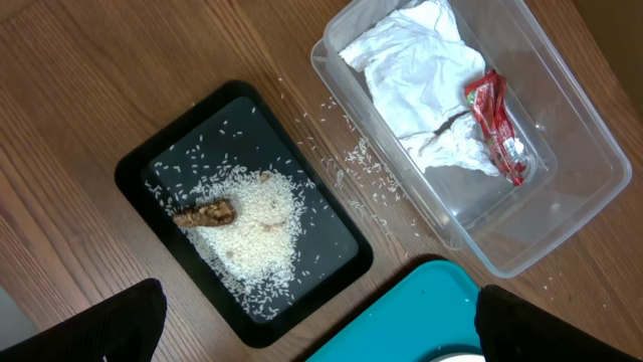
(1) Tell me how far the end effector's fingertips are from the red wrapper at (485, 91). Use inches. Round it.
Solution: around 15 in
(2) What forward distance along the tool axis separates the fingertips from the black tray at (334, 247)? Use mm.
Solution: around 266 mm
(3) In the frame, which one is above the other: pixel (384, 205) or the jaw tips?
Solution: pixel (384, 205)
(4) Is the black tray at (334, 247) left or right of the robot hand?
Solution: right
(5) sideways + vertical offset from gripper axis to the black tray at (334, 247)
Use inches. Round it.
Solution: 1 in right / 7 in down
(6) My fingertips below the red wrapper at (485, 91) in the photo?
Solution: yes
